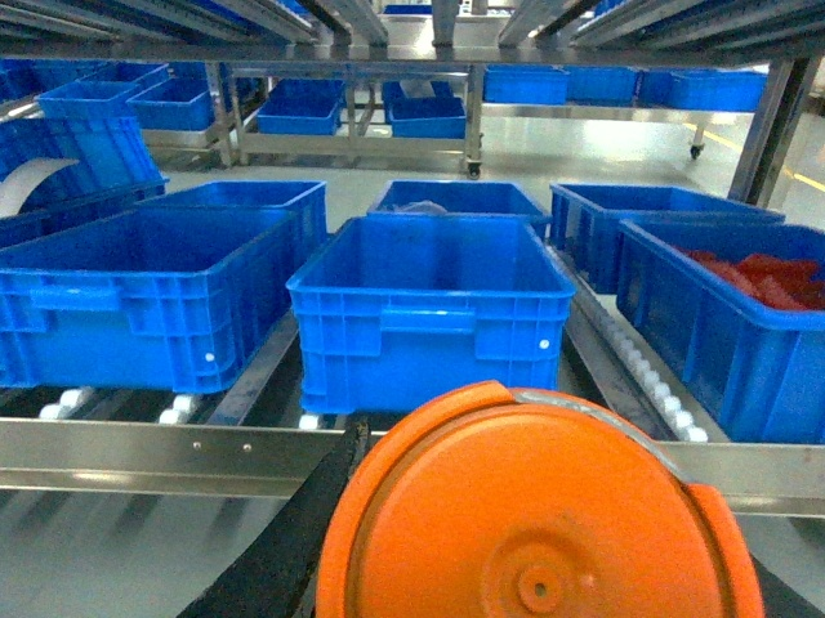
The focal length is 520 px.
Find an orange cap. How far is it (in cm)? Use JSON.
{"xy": [536, 515], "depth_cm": 6.6}
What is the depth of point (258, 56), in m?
0.889
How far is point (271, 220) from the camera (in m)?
1.001
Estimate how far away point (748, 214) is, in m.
1.080
